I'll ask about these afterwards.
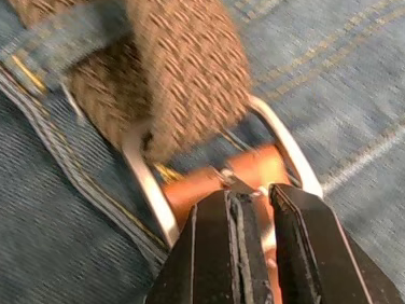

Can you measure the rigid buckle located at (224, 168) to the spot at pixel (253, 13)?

~77mm

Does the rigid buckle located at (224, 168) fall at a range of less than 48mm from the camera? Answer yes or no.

No

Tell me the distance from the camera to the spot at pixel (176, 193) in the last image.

~104mm

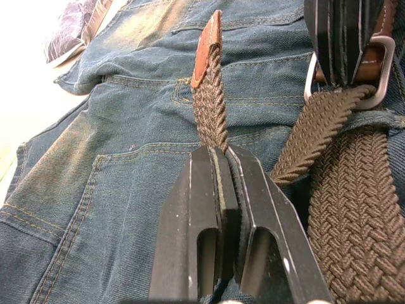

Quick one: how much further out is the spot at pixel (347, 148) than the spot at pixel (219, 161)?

~42mm

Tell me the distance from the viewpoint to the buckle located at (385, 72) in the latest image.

~134mm

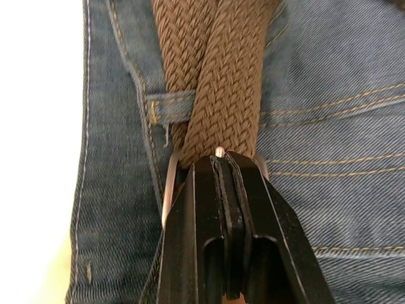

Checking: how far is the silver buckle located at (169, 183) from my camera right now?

~93mm

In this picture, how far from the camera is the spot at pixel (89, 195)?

~110mm

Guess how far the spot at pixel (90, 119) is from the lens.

~125mm

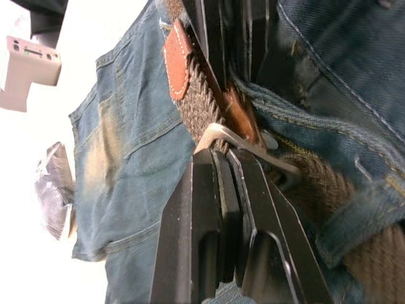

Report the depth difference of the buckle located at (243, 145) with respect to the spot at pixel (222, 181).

~24mm

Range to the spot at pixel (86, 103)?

~461mm

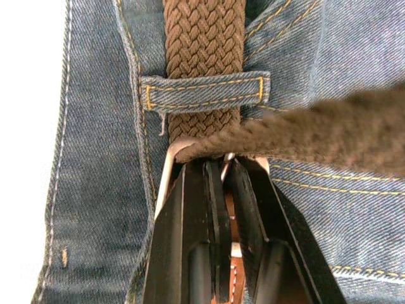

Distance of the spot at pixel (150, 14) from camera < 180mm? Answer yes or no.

Yes

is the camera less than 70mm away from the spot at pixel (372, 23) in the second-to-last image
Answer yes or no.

No

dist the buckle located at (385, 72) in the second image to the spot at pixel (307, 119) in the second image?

~47mm

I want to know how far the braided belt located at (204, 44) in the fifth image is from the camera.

~95mm

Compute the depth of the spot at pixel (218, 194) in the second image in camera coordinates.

~67mm

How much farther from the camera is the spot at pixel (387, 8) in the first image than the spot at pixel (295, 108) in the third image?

43mm

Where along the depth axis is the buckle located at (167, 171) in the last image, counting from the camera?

~95mm

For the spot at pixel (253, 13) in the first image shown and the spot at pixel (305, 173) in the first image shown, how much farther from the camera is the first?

~49mm

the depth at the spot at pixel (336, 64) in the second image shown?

~138mm

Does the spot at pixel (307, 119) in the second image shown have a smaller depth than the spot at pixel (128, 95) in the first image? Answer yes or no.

No

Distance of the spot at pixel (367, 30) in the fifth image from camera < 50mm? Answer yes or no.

No

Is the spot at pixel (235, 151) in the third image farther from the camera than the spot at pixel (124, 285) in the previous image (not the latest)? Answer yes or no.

No

